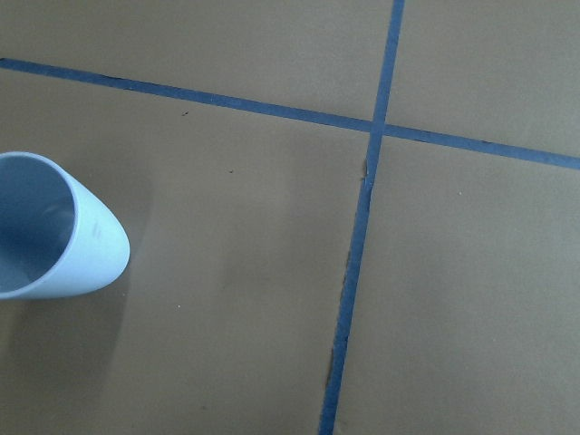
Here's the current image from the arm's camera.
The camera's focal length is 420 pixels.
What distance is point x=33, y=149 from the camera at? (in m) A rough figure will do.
I'd estimate 0.34 m.
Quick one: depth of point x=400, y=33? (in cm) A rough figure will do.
The depth is 37 cm.
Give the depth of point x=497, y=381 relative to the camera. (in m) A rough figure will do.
About 0.30 m from the camera.
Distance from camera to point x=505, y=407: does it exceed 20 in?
no
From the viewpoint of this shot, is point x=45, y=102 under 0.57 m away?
yes
